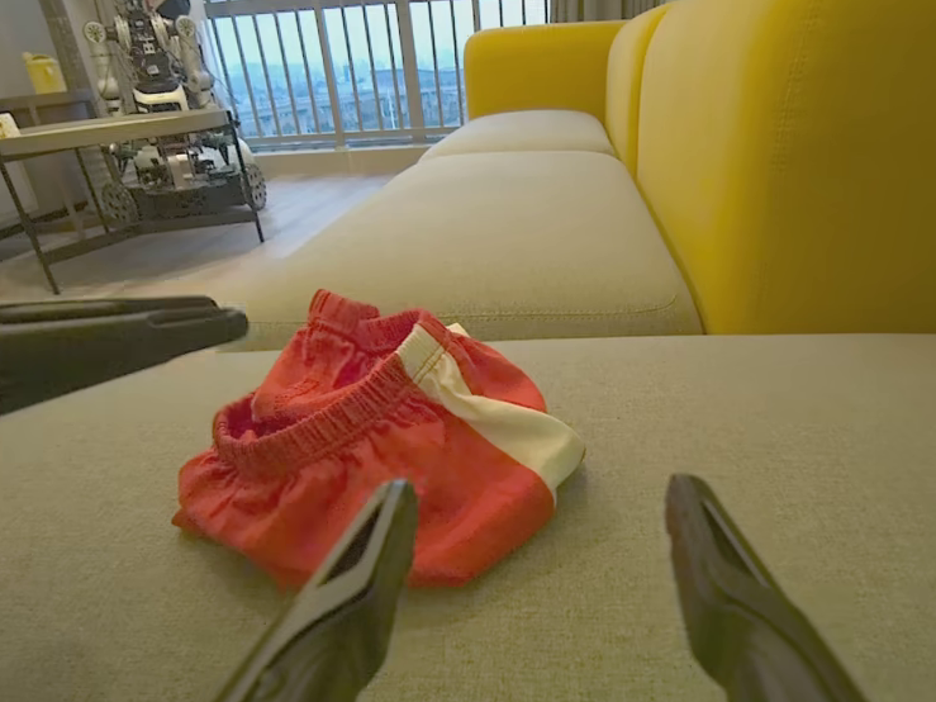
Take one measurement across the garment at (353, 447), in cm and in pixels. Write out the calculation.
Physical size: about 13.3 cm
Endpoints: (257, 387), (516, 548)
Apparent size = sqrt((516 - 257)^2 + (548 - 387)^2) = 305 px
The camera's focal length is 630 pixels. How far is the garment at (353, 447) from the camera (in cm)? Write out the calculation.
Depth = focal length * physical size / apparent size = 630 * 13.3 / 305 = 27.5 cm
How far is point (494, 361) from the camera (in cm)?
30.0
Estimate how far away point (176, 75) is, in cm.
257.5
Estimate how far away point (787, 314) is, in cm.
62.4
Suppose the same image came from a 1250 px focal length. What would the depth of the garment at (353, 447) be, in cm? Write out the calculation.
Depth = focal length * physical size / apparent size = 1250 * 13.3 / 305 = 54.5 cm
